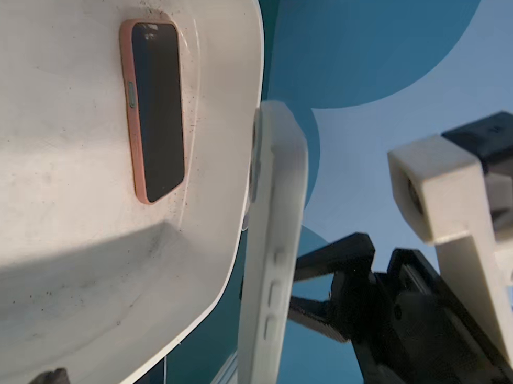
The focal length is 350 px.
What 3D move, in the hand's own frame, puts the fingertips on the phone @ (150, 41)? Left 2.2 inches, then up 2.0 inches, then forward 9.4 inches
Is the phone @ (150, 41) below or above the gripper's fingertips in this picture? Above
